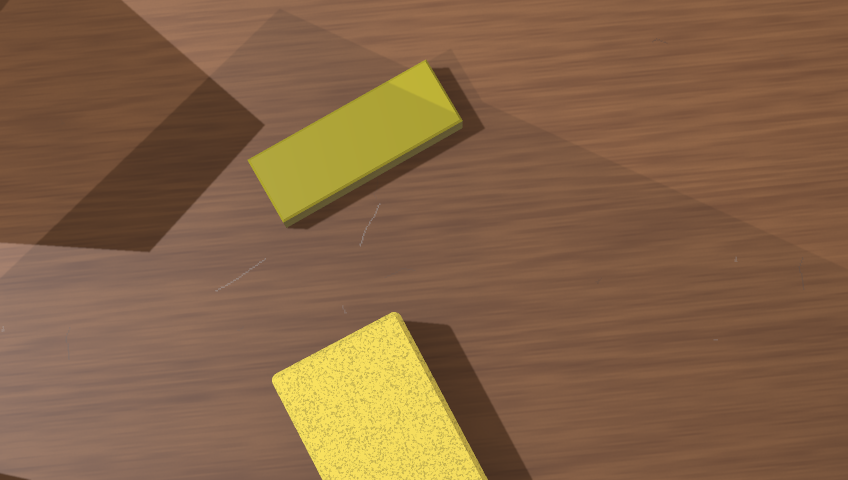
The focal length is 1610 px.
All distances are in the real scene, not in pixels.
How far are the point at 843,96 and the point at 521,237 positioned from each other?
5.82 inches

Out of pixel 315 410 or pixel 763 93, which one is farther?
pixel 763 93

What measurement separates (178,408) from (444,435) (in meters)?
0.11

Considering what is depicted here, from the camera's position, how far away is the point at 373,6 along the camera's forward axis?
681mm

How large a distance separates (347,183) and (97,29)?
0.421 ft

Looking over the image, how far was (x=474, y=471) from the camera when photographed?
0.62m

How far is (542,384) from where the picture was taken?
2.156 ft

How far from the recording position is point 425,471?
24.35 inches

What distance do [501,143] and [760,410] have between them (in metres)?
0.15

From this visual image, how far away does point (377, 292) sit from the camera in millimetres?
663

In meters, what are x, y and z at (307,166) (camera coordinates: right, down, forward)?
(-0.047, -0.030, 0.655)

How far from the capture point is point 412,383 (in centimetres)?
62.4

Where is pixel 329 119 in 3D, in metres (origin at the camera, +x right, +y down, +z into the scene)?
(-0.039, -0.049, 0.657)

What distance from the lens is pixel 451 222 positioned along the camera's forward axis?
667mm

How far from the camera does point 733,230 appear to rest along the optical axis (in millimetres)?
666

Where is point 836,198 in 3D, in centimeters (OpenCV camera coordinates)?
(17.1, -1.7, 66.8)

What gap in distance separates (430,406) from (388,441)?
0.02 m

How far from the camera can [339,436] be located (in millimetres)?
621

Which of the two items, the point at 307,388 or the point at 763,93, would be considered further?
the point at 763,93

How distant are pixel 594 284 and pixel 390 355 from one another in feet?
0.31
